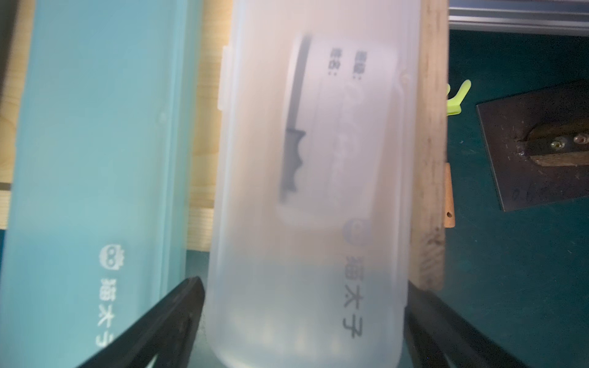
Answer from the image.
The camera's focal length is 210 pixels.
* **the surface at (61, 243) depth value:** 4 in
* **camera-nearest of the surface at (222, 60) and the surface at (515, 180):** the surface at (222, 60)
* **the surface at (168, 41) camera range:** 4 in
* **depth of the surface at (522, 206):** 11 in
* **the surface at (259, 98) depth value:** 3 in
* **the surface at (256, 14) distance from viewpoint:** 3 in
* **direct distance the surface at (222, 60)–the surface at (259, 98):** 1 in
* **true distance the surface at (522, 206) to the surface at (61, 243):** 18 in
